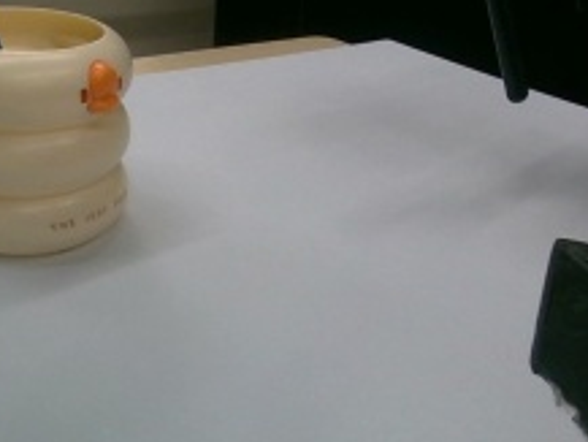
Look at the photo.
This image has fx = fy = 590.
Operator: What is the depth value of the spot at pixel (367, 275)?
A) 0.310 m
B) 0.057 m
C) 0.176 m
D) 0.100 m
Robot: A)
Operator: What is the depth value of the spot at pixel (96, 115)?
A) 0.398 m
B) 0.248 m
Robot: B)
Operator: What's the depth to the spot at pixel (136, 416)?
A) 0.438 m
B) 0.206 m
C) 0.097 m
Robot: B)
Operator: what is distance of the spot at pixel (334, 440) to the camera
A) 0.749 m
B) 1.392 m
C) 0.403 m
D) 0.217 m
Robot: D)
Operator: Compute the depth of the spot at pixel (47, 88) in camera coordinates.
A) 0.114 m
B) 0.227 m
Robot: B)
Operator: Compare the depth of the spot at pixel (163, 126) and the spot at pixel (117, 104). Which is farther?
A) the spot at pixel (117, 104)
B) the spot at pixel (163, 126)
Robot: B)
Operator: So how far is the spot at pixel (47, 88) from the spot at pixel (163, 126)?
A) 0.373 m
B) 0.689 m
C) 0.202 m
Robot: C)
